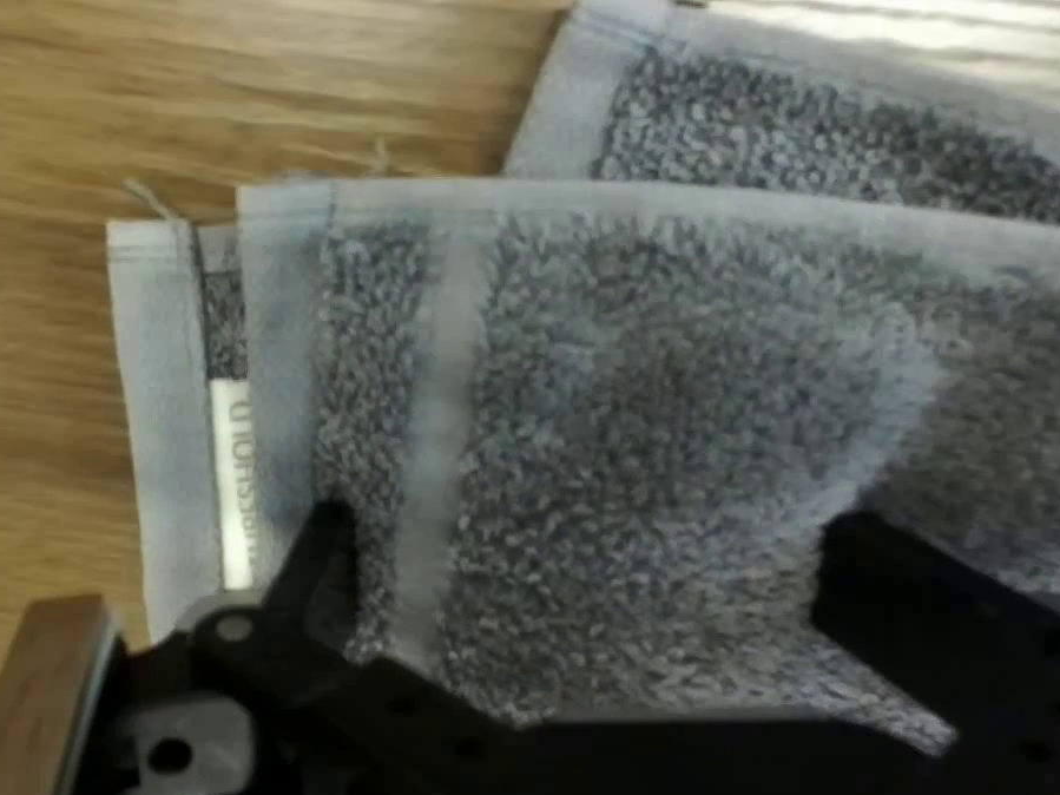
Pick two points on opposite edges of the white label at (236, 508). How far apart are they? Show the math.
True size ≈ 4.0 cm
Endpoints: (228, 379), (242, 589)
Size in the image = √((242 − 228)² + (589 − 379)²) = 210 px
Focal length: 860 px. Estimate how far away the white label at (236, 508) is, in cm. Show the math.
Depth = focal length × true size / size in the image = 860 × 4.0 / 210 = 16.4 cm
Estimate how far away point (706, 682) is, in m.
0.162
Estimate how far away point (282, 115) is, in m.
0.149
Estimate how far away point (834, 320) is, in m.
0.142
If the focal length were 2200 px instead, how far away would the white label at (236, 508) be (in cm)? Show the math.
Depth = focal length × true size / size in the image = 2200 × 4.0 / 210 = 41.9 cm
